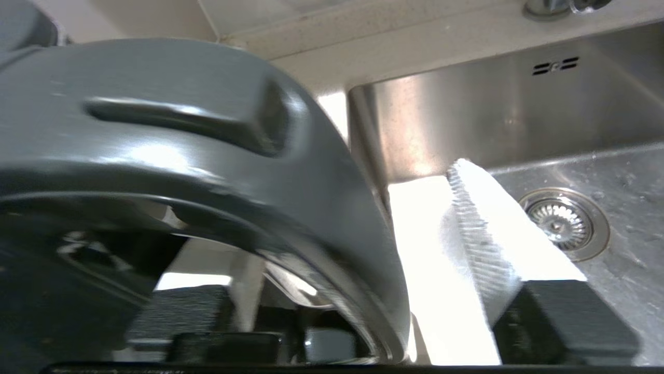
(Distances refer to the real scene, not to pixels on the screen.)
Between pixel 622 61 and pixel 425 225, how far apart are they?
30.8 centimetres

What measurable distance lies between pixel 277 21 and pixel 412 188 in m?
0.32

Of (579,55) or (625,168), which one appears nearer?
(579,55)

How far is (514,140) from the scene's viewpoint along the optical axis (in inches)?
18.75

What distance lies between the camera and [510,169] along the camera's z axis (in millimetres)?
525

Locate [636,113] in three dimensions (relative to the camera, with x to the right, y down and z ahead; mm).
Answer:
(405, -104, 438)

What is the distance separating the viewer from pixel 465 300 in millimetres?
451

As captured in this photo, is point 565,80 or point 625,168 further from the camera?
point 625,168

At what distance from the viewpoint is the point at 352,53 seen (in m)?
0.44

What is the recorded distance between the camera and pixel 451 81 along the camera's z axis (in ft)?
1.32

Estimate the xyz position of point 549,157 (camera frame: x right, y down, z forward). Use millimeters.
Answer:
(332, -53, 507)

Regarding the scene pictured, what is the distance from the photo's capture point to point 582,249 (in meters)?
0.45

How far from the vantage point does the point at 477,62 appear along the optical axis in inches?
15.07

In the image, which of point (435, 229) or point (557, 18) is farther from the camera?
point (435, 229)

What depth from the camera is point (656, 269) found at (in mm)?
414

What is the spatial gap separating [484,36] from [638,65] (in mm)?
178

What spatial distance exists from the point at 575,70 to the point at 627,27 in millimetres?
56

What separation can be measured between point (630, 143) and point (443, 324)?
1.261 ft

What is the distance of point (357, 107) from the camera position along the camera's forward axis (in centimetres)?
43.1

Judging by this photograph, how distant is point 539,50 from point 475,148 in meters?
0.15

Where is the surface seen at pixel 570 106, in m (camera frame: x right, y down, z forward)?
(0.310, -0.111, 0.429)
